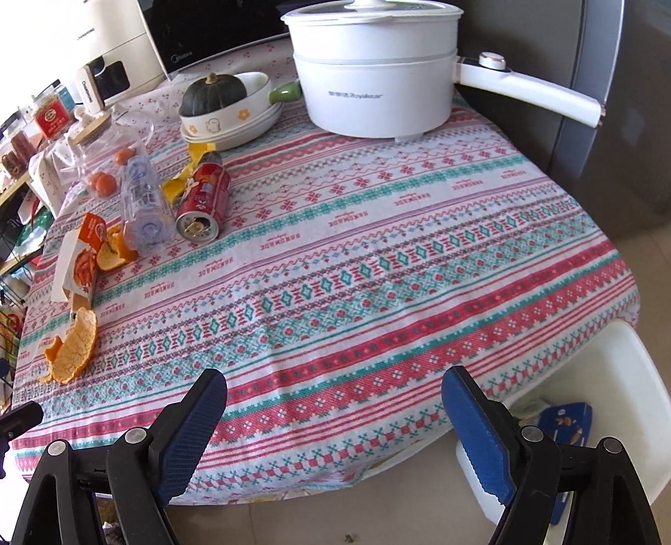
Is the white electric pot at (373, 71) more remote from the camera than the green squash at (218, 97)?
No

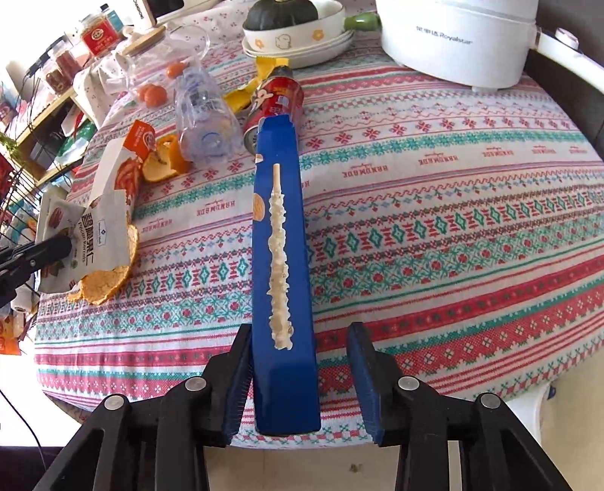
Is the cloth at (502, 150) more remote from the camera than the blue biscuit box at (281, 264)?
Yes

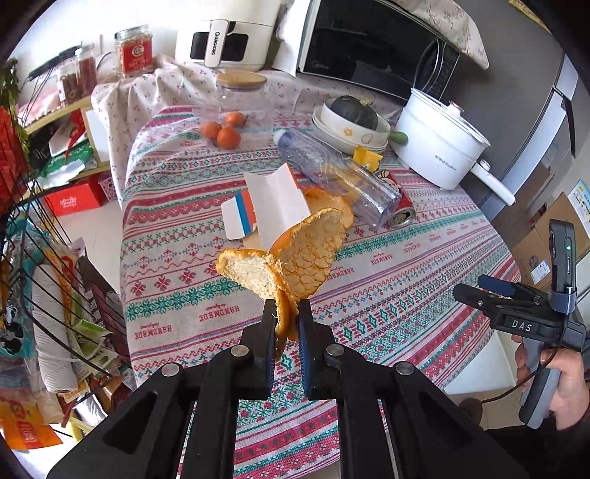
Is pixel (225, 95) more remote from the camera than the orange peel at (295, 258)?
Yes

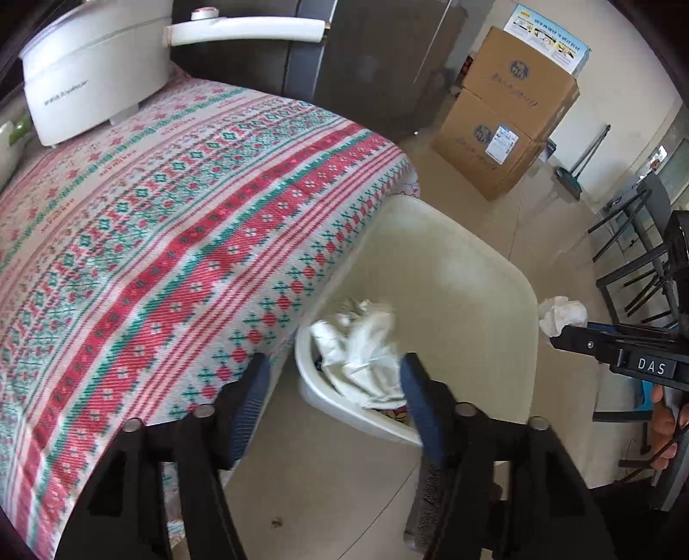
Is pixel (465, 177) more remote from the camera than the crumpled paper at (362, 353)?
Yes

